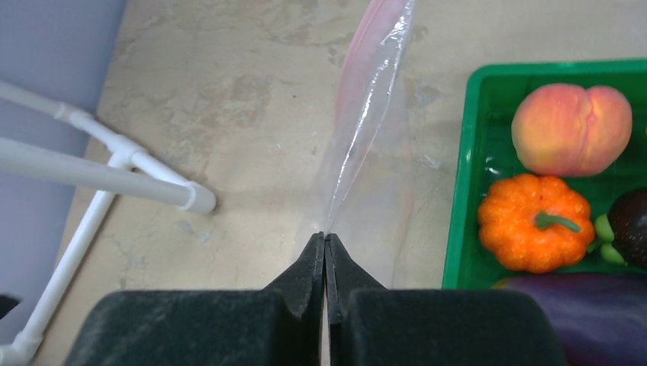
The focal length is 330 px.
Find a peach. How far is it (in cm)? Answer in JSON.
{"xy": [571, 130], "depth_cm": 24.2}
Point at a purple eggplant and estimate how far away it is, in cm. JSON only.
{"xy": [587, 304], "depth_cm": 22.3}
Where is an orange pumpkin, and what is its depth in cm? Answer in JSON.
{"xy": [534, 223], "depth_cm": 25.4}
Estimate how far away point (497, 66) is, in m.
0.285
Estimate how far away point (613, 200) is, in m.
0.278
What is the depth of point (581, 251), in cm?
24.3
